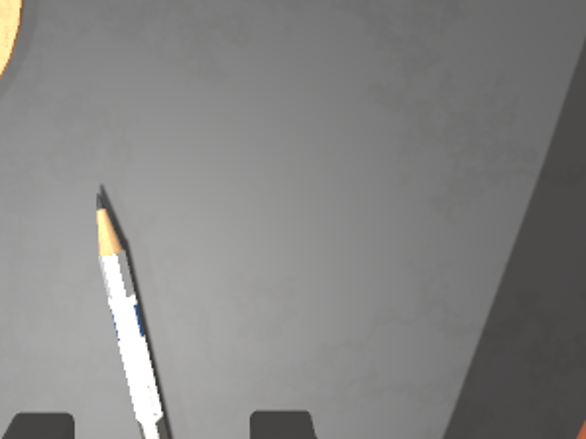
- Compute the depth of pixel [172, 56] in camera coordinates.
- about 0.227 meters
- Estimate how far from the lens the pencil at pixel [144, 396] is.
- about 0.246 meters
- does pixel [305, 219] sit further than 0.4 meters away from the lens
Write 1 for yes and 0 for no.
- 0
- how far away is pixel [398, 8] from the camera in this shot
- about 0.226 meters
